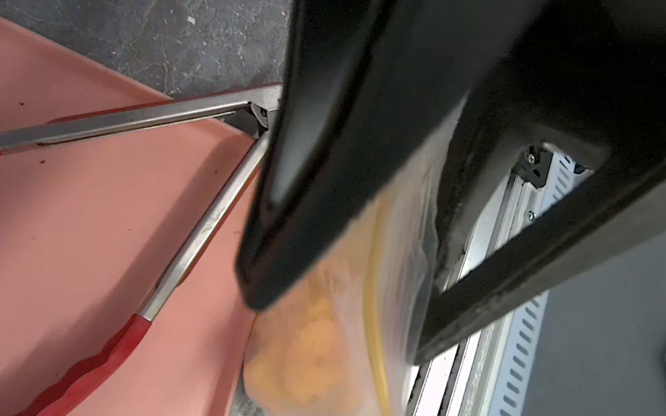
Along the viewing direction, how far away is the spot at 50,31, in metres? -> 0.249 metres.
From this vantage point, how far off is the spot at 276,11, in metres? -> 0.314 metres.
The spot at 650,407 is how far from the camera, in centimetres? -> 46.0 centimetres.
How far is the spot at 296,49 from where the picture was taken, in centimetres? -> 8.3 centimetres.
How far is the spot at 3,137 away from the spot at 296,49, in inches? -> 7.0 inches.
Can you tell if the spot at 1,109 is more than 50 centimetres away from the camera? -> Nope.
